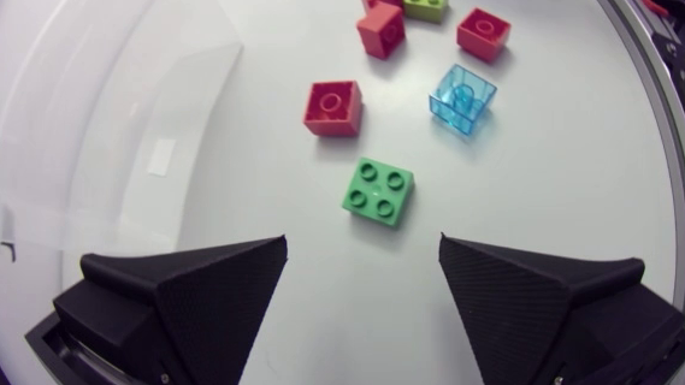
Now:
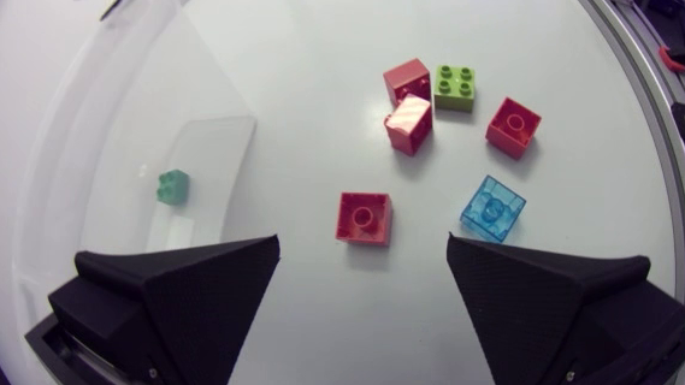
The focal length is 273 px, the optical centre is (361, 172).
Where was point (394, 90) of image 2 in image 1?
[368, 2]
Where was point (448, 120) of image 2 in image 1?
[420, 28]
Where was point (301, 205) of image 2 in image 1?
[277, 109]
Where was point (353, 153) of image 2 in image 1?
[329, 61]
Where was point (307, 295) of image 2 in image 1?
[276, 194]
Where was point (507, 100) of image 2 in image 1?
[476, 9]
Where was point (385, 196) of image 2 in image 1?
[353, 83]
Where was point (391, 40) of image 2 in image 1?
out of view
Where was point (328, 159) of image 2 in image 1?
[305, 68]
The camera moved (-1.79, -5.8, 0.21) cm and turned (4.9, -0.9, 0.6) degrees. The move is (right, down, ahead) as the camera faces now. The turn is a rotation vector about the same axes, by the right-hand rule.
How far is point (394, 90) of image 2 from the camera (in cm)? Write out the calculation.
Match in image 1: (368, 2)
Lens distortion: too large to triangulate
Depth ≈ 19.4 cm
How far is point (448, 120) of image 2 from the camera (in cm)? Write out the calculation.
Match in image 1: (420, 28)
Lens distortion: too large to triangulate
Depth ≈ 20.6 cm
